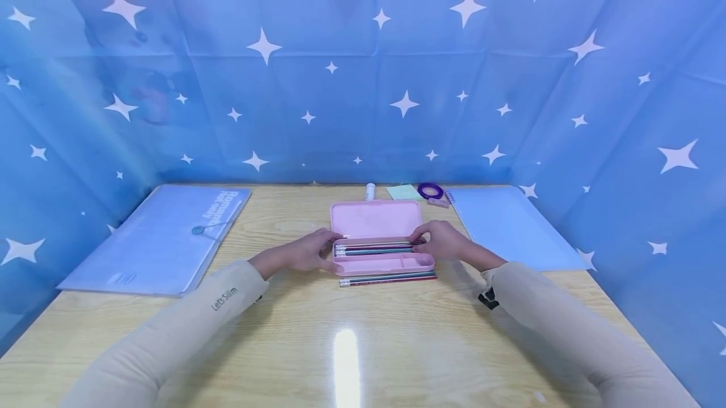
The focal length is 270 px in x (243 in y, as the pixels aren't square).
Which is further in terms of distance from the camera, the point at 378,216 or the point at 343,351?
the point at 378,216

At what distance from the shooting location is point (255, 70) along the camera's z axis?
20.80 inches

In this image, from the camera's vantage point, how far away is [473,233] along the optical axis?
60.4 centimetres

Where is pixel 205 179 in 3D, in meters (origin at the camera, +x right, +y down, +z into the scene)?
(-0.396, -0.072, 0.706)

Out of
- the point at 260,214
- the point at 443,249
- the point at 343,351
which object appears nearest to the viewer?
the point at 343,351

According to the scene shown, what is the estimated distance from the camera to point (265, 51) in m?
0.501

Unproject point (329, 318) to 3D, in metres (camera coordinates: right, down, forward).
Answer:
(-0.043, 0.214, 0.450)

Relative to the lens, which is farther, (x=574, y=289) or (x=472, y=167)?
(x=472, y=167)

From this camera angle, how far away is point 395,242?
576 mm

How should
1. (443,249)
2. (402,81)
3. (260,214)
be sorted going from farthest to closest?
(260,214) → (402,81) → (443,249)

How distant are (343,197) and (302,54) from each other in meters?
0.354

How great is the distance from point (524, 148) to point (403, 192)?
325mm

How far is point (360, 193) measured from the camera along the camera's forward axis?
2.286 ft

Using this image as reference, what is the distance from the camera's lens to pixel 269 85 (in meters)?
0.551

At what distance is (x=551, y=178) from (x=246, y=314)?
75.6 cm

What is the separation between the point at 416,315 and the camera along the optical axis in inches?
18.01

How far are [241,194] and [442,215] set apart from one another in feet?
1.670

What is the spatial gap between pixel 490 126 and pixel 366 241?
0.426 metres

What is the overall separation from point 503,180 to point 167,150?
2.881ft

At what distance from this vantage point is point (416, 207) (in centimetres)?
60.5

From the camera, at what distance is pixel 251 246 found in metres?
0.567

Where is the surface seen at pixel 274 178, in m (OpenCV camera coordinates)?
(-0.215, -0.074, 0.712)

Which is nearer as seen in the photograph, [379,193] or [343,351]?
[343,351]
